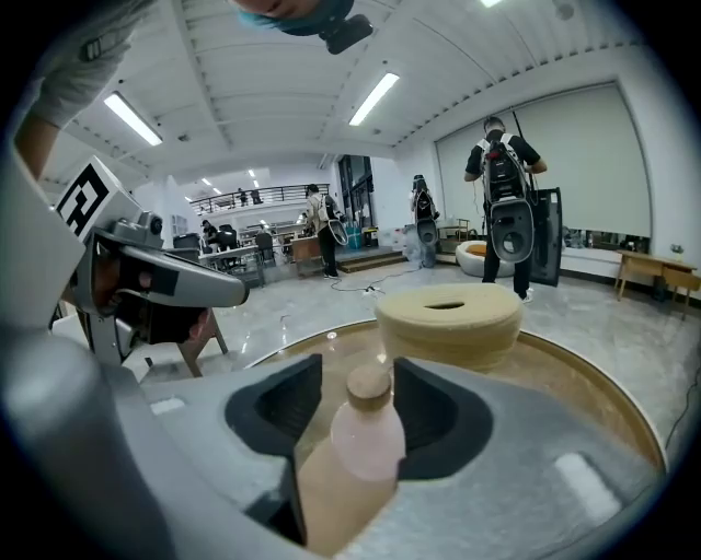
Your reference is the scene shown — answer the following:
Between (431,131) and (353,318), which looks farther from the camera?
(431,131)

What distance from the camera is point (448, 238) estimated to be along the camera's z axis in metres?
3.114

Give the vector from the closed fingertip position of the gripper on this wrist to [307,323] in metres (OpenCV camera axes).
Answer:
(-0.415, 0.382, 1.286)

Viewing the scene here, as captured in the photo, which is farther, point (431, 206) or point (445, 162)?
point (445, 162)

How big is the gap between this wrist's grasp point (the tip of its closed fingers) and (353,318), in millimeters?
1309

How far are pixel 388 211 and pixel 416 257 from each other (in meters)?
2.137

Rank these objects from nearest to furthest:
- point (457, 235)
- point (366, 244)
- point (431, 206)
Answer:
1. point (431, 206)
2. point (457, 235)
3. point (366, 244)

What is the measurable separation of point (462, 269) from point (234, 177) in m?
9.742

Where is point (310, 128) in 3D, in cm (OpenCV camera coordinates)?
(-89.8, -296.9, 261.9)

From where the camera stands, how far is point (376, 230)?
5555 millimetres

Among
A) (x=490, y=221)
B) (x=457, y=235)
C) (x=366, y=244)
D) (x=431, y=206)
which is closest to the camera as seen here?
(x=490, y=221)

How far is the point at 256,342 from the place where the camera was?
112.4 centimetres

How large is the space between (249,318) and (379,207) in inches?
196.72

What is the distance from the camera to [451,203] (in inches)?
123.95

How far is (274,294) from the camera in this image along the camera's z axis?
7.784ft

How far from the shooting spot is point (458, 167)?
2.747 meters

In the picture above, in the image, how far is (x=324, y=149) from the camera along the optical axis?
3217mm

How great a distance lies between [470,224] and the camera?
2.863m

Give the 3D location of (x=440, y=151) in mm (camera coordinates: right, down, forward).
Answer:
(1967, -2816, 2974)

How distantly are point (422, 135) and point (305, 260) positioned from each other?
3995 mm

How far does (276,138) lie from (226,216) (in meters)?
6.426

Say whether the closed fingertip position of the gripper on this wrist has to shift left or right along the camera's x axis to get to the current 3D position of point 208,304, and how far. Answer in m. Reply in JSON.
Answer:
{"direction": "left", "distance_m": 0.141}

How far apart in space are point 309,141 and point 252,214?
6.138 metres

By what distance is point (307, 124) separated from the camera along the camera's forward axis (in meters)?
2.463

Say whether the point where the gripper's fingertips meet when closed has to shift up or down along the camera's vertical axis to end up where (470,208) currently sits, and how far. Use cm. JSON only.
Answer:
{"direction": "up", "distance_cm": 138.6}

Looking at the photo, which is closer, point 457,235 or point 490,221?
point 490,221

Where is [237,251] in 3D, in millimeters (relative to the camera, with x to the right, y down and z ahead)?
(-2167, -431, 2631)
